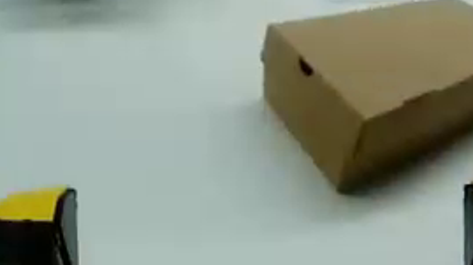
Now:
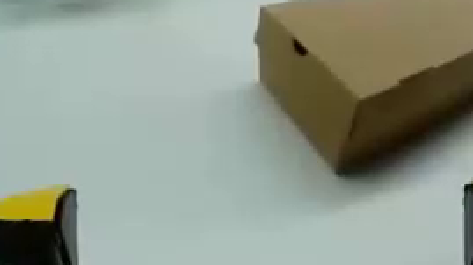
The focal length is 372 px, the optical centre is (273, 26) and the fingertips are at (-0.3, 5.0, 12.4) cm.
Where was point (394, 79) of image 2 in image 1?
[399, 100]
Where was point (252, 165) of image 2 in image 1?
[254, 181]
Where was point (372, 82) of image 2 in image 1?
[377, 102]
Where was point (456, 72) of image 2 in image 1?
[458, 95]
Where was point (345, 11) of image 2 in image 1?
[351, 31]
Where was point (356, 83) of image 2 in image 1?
[361, 103]
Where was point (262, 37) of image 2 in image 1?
[268, 55]
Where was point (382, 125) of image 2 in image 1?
[385, 145]
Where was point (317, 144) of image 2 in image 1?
[320, 162]
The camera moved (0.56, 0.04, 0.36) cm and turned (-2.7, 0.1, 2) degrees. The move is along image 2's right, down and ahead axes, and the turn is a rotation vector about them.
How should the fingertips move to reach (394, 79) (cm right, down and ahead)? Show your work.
In image 1: (399, 100)
Lens distortion: small
Without the rotation = (399, 100) rotated by (2.7, -0.1, -2) degrees = (399, 78)
Shift in x = 399 - 394 = 5 px, too small to triangulate
Depth by eye ~ 26.7 cm
Right of the camera ~ 9.1 cm
Down from the camera ~ 4.0 cm
Offset = (right, down, depth) - fingertips = (9.1, 4.0, 26.7) - (-0.3, 5.0, 12.4) = (9.4, -1.0, 14.3) cm
Between the fingers? no
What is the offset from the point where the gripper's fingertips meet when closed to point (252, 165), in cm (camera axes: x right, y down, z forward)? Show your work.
In image 1: (254, 181)
Lens distortion: too large to triangulate
Depth by eye ~ 30.3 cm
Right of the camera ~ -1.8 cm
Down from the camera ~ 12.0 cm
Offset = (right, down, depth) - fingertips = (-1.8, 12.0, 30.3) - (-0.3, 5.0, 12.4) = (-1.5, 7.0, 17.9) cm
Between the fingers? no
